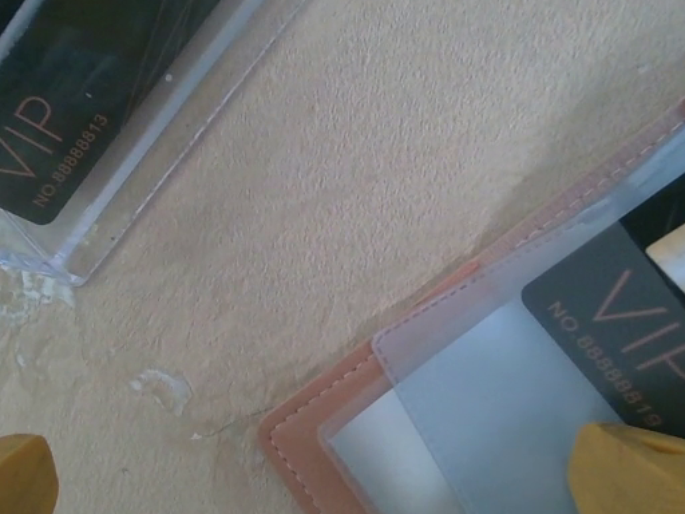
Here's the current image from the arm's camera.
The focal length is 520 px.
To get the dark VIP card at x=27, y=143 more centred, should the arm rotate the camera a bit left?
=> yes
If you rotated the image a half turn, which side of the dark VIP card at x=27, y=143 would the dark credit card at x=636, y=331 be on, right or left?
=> left
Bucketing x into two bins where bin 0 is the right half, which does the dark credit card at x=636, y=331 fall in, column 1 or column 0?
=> column 0
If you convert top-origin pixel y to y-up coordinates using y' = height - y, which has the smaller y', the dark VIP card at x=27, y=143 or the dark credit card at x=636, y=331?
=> the dark credit card
